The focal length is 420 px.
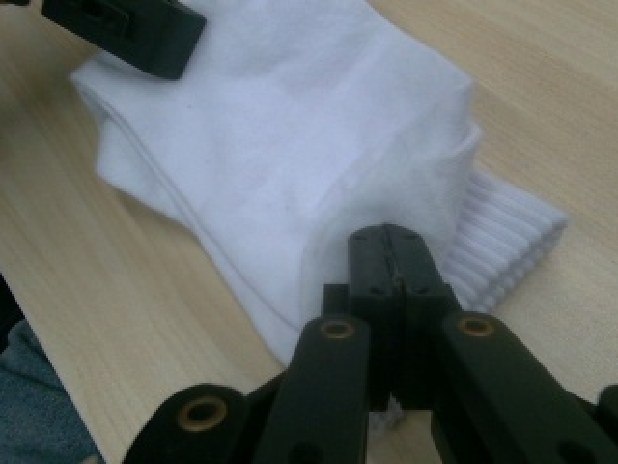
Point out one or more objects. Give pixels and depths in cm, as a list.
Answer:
- ribbed cuff [503, 248]: 9.2 cm

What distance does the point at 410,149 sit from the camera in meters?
0.10

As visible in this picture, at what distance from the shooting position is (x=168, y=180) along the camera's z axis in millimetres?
129

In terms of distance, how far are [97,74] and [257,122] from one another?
70 millimetres

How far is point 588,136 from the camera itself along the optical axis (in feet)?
0.39

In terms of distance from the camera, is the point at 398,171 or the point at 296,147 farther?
the point at 296,147

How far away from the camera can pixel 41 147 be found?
0.19m

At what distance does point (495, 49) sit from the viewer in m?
0.14

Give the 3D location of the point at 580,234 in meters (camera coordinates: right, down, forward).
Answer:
(0.077, 0.001, 0.112)

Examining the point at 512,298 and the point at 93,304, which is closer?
the point at 512,298

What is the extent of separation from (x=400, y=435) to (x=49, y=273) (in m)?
0.14

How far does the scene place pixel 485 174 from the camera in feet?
0.40

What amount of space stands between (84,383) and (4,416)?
100 millimetres

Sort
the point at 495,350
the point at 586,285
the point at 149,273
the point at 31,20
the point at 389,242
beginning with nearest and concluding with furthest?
the point at 495,350 → the point at 389,242 → the point at 586,285 → the point at 149,273 → the point at 31,20

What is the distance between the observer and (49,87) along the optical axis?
0.643 ft

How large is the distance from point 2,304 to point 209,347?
1.039 ft

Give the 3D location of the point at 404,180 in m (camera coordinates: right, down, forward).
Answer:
(0.022, -0.012, 0.094)

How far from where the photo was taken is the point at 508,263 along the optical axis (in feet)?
0.30
